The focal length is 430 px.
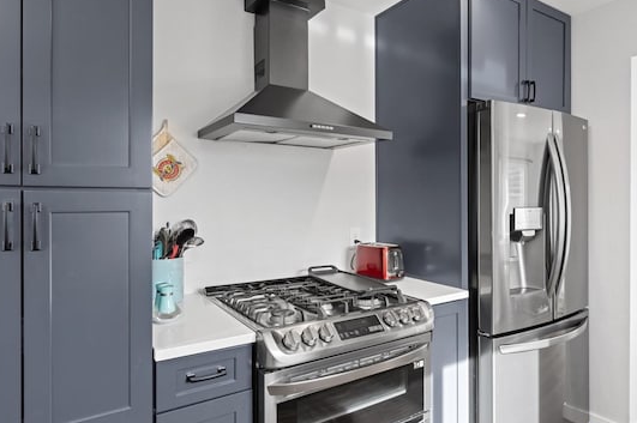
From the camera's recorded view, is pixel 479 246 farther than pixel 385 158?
No

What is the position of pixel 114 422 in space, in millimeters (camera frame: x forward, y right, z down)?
(1326, -639, 661)

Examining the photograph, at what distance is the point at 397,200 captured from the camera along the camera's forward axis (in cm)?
258

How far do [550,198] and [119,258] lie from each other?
2106mm

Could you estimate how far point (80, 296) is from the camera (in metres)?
1.28

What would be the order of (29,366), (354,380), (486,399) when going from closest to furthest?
(29,366) < (354,380) < (486,399)

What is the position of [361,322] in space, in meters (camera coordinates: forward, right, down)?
(1.73, 0.17, 0.45)

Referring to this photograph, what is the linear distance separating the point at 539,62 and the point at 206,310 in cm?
233

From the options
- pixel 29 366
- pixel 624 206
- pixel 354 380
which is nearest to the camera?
pixel 29 366

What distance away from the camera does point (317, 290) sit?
6.94ft

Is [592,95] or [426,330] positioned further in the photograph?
[592,95]

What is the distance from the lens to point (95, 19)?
4.28 feet

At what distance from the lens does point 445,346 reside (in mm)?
2095

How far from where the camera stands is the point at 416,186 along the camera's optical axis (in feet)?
8.02

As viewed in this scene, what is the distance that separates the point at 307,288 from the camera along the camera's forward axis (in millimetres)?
2184

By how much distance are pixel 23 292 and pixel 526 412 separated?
2.32m

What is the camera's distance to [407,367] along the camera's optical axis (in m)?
1.89

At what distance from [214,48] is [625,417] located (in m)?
3.12

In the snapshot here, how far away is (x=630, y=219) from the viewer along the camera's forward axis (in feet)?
8.17

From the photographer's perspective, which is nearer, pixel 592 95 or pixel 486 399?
pixel 486 399

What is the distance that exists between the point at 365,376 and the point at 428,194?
1076 millimetres

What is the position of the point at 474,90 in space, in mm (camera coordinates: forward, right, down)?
(2192, 800, -622)

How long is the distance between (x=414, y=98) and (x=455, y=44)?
366 millimetres
